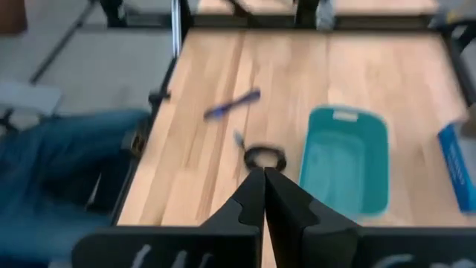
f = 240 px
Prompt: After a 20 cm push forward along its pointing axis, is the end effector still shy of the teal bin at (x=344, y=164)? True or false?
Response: True.

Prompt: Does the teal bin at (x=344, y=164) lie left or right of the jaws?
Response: Right, I think.

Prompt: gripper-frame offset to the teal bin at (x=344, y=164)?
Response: You'd move 20.4 cm right, 17.2 cm down and 34.3 cm forward.

